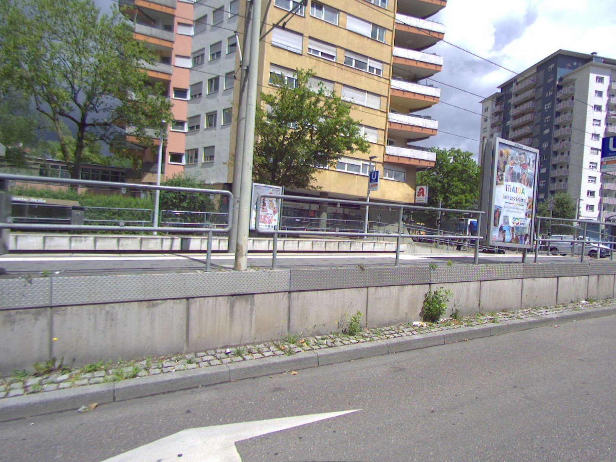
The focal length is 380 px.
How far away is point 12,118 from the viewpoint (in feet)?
97.7

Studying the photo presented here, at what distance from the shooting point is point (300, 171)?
79.4 feet

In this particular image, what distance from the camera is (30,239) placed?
10.9 meters

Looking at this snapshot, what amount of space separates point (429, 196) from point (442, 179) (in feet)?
7.72

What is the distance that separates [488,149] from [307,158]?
62.6 ft

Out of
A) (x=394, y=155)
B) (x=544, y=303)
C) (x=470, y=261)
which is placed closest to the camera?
(x=470, y=261)

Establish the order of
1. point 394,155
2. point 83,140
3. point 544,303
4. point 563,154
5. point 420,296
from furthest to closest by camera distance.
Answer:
point 563,154, point 394,155, point 83,140, point 544,303, point 420,296

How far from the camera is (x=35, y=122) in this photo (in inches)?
1235

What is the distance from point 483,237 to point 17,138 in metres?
32.5

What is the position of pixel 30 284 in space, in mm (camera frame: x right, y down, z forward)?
(-2499, 464, 3588)

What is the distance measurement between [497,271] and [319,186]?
24.0 m

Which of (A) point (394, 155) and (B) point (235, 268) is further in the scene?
(A) point (394, 155)

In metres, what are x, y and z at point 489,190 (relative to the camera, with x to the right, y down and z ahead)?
(3.24, -0.69, 6.55)

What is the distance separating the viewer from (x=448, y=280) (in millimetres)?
6058

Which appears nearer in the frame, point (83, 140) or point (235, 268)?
point (235, 268)

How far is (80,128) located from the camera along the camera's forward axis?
25.9 m

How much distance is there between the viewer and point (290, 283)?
4.72 m

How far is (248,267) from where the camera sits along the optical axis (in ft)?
15.1

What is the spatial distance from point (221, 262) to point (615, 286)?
9.39 m

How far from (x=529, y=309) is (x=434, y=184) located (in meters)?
34.8

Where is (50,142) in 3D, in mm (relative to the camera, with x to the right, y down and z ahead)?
(-22348, -7376, 34570)

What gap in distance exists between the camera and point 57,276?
3.67m

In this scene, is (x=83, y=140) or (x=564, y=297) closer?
(x=564, y=297)
